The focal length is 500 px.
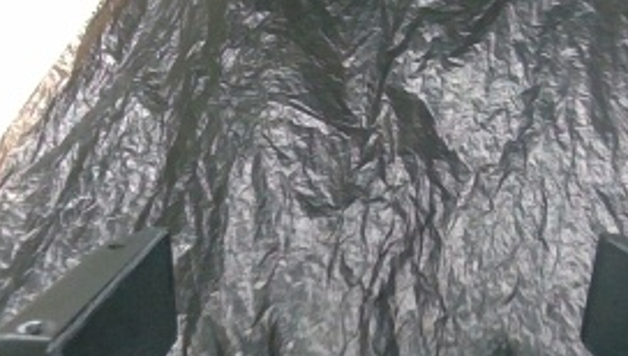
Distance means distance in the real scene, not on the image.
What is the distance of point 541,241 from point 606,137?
41mm

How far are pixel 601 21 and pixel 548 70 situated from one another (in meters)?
0.031

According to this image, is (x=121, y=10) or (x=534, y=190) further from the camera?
(x=121, y=10)

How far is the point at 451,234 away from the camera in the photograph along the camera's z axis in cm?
12.7

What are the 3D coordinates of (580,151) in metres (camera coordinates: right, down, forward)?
(0.075, -0.007, 0.139)

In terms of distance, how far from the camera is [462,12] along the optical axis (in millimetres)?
171

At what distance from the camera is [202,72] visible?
165 mm

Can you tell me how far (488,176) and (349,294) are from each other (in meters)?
0.051

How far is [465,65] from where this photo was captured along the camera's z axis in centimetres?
15.8

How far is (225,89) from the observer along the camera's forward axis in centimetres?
16.0

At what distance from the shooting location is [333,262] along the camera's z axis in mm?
126

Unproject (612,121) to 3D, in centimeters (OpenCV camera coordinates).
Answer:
(8.7, -1.6, 14.4)

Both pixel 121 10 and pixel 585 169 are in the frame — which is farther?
pixel 121 10

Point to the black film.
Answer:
(384, 322)

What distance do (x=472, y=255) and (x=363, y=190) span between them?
0.108 feet

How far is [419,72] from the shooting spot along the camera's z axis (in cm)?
15.8

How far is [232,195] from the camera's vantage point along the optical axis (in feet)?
0.448
